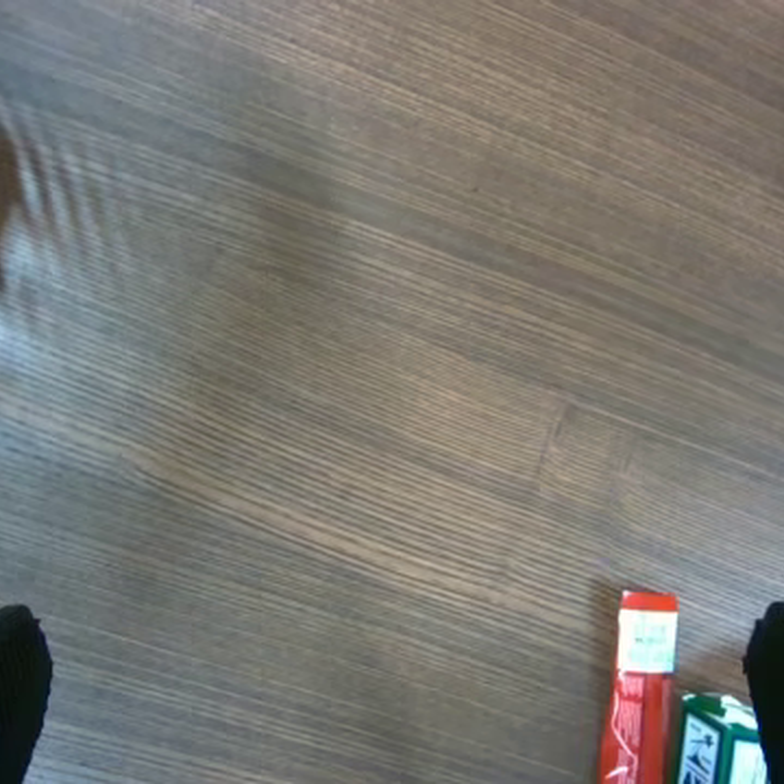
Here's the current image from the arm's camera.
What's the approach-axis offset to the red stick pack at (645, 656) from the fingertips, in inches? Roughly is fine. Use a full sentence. Only counting the approach direction, the red stick pack at (645, 656) is forward of the fingertip plane by 6 inches.
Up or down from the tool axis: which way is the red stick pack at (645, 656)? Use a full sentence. For pointing at the red stick pack at (645, 656), the required vertical shift in the end effector's frame is down.
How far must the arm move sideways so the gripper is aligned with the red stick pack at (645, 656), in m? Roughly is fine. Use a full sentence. With respect to the gripper tips, the lateral displacement of the red stick pack at (645, 656) is 0.11 meters to the right.
